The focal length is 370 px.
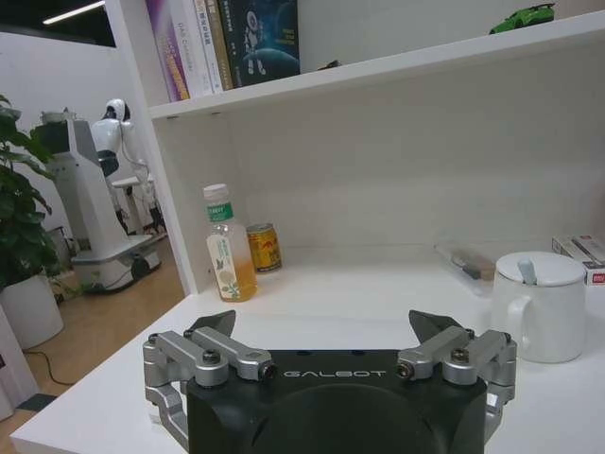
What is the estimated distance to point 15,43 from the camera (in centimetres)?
369.5

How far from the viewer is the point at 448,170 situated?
70.3 cm

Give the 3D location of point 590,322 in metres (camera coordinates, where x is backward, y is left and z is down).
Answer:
(-0.444, -0.347, 0.110)

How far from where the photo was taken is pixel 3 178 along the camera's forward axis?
1977mm

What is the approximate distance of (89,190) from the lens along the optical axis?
8.591 feet

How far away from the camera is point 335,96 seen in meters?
0.73

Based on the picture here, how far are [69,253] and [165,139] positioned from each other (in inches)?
139.97

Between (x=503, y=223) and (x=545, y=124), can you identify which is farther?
(x=503, y=223)

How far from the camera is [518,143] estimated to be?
648 millimetres

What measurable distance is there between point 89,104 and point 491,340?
502.3 centimetres

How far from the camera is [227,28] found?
574mm

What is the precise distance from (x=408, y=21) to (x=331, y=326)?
539mm

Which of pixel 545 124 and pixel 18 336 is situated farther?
pixel 18 336

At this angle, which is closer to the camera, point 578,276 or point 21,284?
point 578,276

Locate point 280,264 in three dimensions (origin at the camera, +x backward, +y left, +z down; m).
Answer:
(-0.767, 0.048, 0.068)

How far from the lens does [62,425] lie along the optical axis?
422mm

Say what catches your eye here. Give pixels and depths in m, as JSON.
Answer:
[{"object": "white mug", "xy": [541, 305], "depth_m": 0.373}]

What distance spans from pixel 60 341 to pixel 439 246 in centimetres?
235.5
